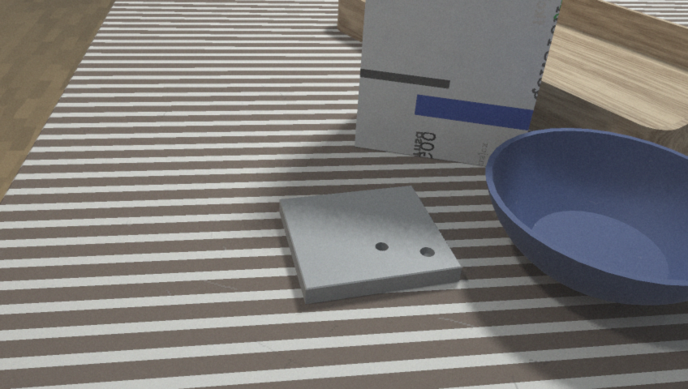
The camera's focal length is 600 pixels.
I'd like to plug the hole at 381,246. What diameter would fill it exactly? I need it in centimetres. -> 0.6 cm
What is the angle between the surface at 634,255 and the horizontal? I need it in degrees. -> 0 deg
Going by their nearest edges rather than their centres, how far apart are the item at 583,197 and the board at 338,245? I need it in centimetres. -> 2.4 cm
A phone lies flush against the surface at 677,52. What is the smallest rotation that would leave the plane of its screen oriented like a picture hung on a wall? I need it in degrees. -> 0 deg
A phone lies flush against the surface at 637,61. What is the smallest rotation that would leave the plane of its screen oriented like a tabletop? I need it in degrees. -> 0 deg
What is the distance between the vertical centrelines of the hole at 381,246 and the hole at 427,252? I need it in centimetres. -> 2.0 cm
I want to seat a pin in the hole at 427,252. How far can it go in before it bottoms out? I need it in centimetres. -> 0.3 cm
